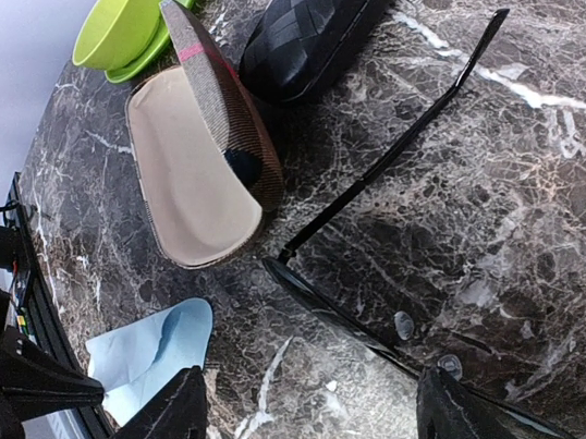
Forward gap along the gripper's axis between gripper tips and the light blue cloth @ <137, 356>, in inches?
approximately 3.9 in
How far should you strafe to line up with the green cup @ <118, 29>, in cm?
left by 16.6 cm
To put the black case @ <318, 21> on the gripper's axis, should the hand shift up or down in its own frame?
up
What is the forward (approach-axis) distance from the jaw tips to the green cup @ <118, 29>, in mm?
approximately 244 mm
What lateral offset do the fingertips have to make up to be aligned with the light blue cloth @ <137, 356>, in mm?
left by 124 mm
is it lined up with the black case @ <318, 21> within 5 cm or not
no
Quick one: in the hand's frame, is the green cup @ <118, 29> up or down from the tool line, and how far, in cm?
up by 10.2 cm
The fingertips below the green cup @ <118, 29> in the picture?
yes
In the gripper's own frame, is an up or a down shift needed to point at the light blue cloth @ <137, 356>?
down
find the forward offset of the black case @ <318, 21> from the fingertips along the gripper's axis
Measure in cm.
approximately 11.8 cm
